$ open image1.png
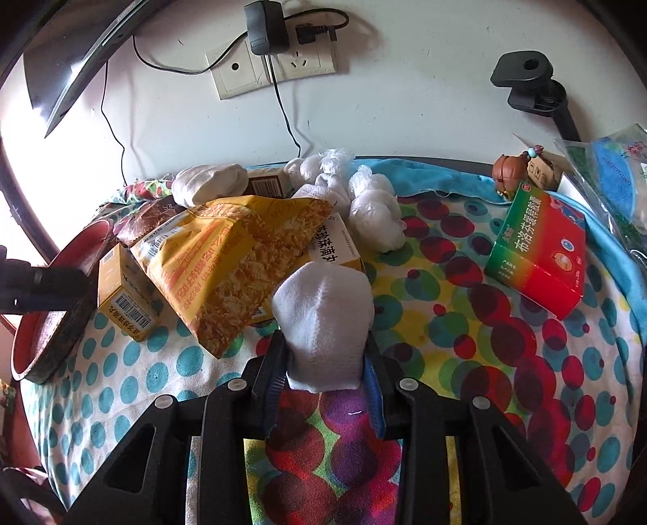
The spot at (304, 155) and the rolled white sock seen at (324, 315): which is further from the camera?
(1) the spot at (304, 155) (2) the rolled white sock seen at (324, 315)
1

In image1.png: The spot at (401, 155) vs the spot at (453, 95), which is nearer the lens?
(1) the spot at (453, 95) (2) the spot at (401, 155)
1

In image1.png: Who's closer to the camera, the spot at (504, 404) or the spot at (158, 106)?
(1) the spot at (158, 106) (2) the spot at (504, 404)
2

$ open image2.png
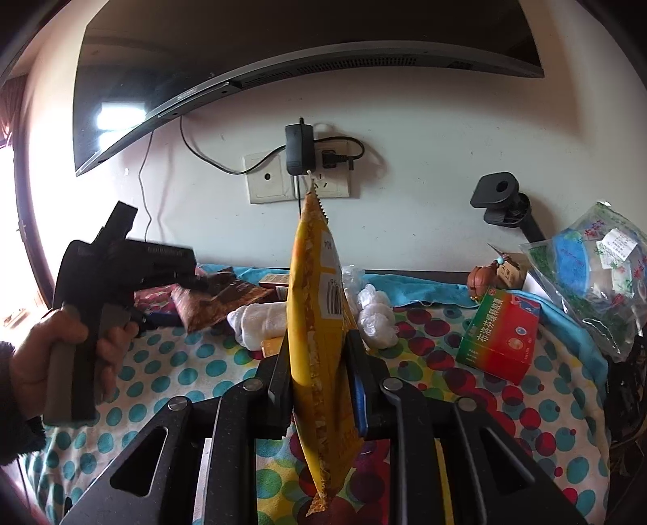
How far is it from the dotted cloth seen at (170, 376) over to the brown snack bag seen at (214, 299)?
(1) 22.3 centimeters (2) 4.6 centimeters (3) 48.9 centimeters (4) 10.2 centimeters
4

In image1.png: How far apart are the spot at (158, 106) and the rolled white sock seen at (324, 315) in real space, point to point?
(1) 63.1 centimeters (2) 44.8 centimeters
2

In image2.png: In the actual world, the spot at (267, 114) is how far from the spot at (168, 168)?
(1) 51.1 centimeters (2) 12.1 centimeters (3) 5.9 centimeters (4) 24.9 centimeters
4

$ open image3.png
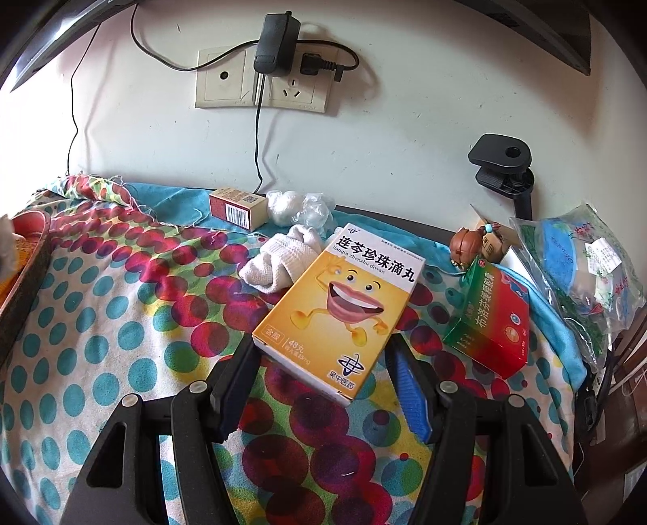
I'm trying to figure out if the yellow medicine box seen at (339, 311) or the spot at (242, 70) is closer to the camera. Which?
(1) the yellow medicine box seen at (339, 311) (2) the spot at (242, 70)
1

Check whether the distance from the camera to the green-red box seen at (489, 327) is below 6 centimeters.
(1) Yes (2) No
2

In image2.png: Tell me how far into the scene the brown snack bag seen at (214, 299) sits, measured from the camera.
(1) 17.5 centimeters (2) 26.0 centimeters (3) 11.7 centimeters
2

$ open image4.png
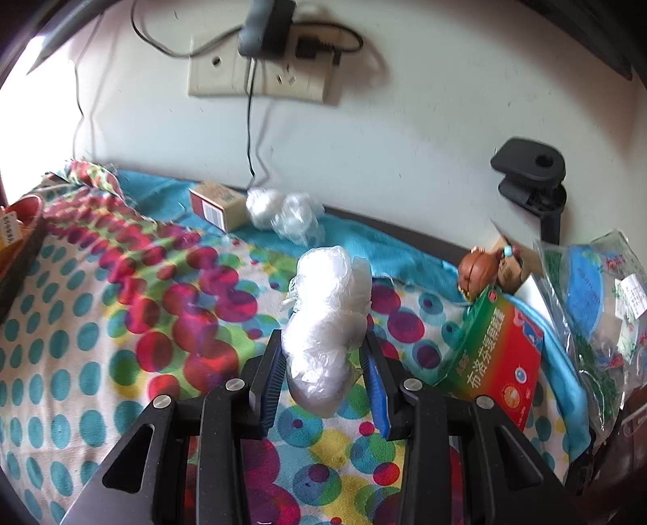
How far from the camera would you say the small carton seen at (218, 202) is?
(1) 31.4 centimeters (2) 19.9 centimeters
2

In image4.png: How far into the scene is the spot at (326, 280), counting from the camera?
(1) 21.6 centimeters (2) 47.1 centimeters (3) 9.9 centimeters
3

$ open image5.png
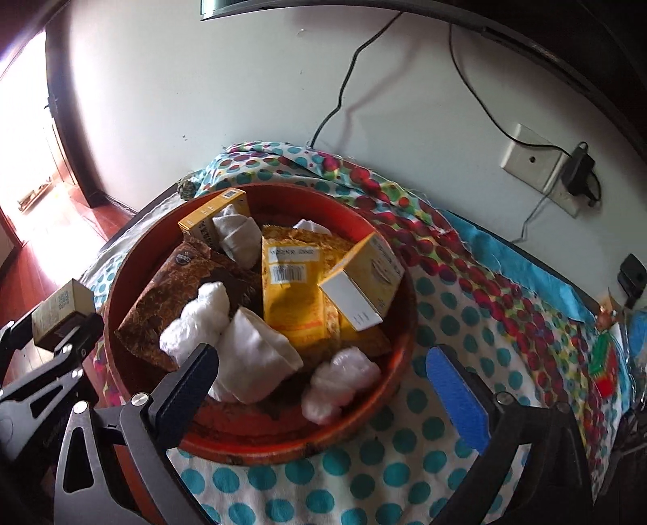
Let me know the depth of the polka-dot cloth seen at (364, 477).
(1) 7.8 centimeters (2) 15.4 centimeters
2

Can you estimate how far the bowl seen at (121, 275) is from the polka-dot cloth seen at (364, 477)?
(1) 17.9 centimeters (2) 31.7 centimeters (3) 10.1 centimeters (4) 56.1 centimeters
2

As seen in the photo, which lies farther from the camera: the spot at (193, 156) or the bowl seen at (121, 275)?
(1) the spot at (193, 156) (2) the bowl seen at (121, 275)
1

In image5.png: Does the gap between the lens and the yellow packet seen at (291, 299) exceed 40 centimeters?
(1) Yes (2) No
2

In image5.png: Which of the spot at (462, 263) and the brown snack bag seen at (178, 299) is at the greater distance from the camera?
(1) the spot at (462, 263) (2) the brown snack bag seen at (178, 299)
1

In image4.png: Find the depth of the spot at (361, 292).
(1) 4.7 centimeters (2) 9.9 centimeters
2

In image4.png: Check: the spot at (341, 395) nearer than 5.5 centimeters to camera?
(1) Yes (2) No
2

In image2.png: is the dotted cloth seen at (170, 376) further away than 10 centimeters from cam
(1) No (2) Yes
2

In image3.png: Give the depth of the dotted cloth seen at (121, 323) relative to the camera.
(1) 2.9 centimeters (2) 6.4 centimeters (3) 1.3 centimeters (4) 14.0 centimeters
4

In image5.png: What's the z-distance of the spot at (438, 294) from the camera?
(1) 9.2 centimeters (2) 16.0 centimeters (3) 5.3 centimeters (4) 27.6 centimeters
4

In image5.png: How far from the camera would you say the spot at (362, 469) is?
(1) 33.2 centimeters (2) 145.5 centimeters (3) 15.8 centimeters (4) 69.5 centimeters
3

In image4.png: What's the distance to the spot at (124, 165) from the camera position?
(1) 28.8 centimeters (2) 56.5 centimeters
1

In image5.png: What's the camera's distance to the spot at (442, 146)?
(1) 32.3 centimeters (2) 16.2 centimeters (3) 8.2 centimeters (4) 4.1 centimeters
1

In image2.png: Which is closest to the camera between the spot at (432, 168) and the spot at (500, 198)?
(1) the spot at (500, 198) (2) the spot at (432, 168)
1

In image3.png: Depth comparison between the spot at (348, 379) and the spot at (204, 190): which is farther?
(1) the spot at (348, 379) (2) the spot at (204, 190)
2

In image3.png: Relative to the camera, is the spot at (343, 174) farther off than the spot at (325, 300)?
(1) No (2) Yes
2

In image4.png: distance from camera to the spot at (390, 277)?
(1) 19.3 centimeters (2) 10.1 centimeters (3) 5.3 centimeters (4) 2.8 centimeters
1

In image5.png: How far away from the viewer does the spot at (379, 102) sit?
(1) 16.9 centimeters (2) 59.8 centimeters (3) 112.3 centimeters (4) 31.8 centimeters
4

